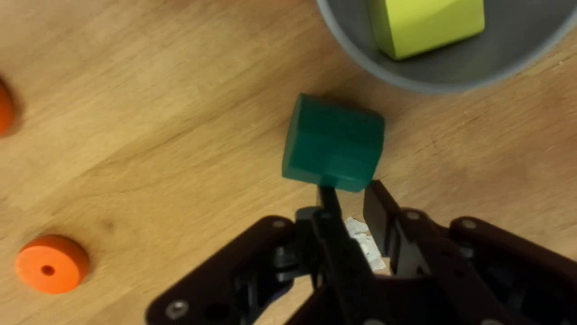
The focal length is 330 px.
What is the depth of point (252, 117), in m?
0.167
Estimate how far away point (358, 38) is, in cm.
14.7
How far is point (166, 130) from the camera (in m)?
0.169
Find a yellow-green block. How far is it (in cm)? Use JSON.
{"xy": [417, 25], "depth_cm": 12.2}
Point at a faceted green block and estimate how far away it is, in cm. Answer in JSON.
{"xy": [335, 136], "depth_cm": 13.9}
